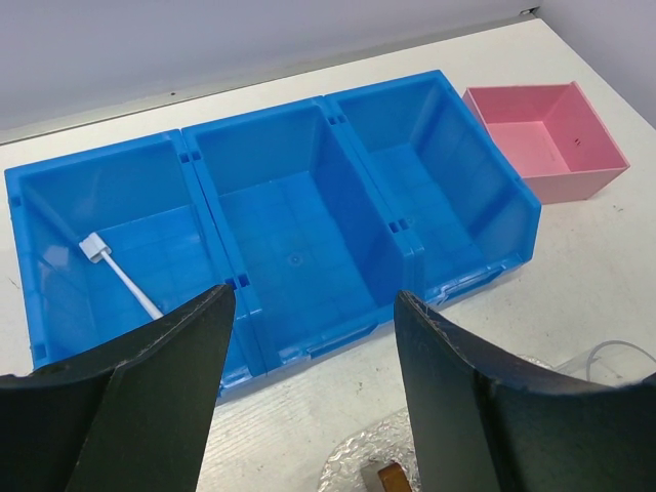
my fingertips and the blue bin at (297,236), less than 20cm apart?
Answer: Nope
